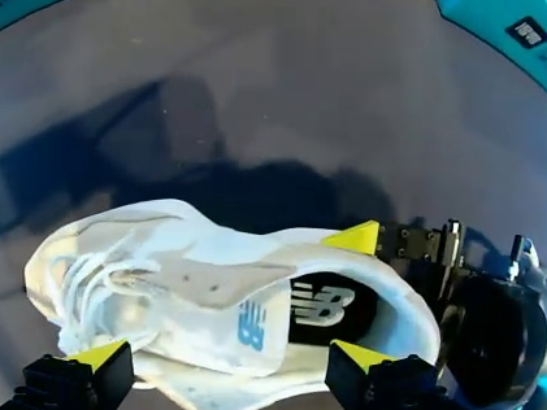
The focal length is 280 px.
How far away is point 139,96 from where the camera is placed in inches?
8.00

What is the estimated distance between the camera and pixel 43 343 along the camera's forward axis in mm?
195

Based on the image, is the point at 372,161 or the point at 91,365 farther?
the point at 372,161

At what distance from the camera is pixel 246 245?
13.9cm

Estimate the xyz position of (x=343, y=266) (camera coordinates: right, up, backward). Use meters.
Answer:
(0.036, -0.030, -0.132)

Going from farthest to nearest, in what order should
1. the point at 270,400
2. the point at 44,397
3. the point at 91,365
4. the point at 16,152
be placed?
the point at 16,152 > the point at 270,400 > the point at 91,365 > the point at 44,397

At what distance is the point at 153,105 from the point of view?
0.205 metres

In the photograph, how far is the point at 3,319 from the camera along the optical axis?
0.189m

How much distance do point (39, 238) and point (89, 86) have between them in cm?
15.7

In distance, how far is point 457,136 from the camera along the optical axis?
227 millimetres

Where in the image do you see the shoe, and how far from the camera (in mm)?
(196,305), 99 mm

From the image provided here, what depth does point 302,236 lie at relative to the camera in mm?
202

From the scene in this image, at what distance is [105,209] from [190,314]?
14.2 centimetres

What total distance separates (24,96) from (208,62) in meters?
0.213

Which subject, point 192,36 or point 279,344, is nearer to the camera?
point 279,344

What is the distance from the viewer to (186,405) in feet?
0.314

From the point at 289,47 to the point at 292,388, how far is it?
25.2 centimetres

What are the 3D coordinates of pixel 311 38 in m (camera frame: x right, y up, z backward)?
(0.039, 0.151, -0.214)
